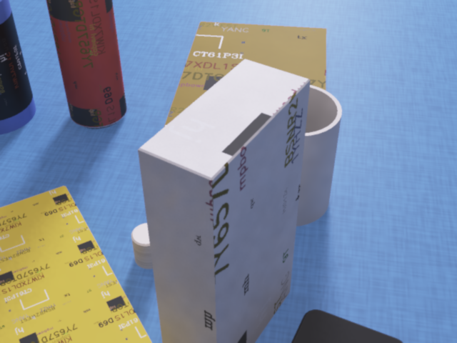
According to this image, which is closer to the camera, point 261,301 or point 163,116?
point 261,301

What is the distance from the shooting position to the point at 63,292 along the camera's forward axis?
0.406 m

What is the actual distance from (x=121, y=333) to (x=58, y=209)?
0.127 metres

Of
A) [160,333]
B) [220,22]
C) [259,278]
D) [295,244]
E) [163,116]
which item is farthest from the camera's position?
[220,22]

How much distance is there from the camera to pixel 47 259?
1.405 ft

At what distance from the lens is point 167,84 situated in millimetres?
624

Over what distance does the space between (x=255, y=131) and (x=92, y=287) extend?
192 mm

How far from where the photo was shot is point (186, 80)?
1.999 feet

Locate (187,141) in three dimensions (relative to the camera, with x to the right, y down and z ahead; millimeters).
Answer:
(-18, -13, 273)

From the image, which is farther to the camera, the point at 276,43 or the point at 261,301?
the point at 276,43

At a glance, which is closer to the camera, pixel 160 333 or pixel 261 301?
pixel 261 301

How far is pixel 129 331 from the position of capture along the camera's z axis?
1.256 feet

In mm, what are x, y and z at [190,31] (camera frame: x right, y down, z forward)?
(-44, -161, 709)

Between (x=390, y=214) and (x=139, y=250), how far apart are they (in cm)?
19.7

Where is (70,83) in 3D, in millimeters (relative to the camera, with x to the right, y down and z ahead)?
(-138, -77, 536)

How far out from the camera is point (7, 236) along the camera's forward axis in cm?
44.5

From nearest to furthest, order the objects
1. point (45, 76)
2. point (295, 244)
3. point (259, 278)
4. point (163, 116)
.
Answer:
point (259, 278), point (295, 244), point (163, 116), point (45, 76)

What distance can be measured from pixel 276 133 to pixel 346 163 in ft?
0.798

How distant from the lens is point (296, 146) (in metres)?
0.329

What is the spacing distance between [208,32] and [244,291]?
0.410m

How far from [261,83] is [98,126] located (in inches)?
11.29

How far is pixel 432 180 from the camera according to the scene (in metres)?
0.511

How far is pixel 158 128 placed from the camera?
567mm
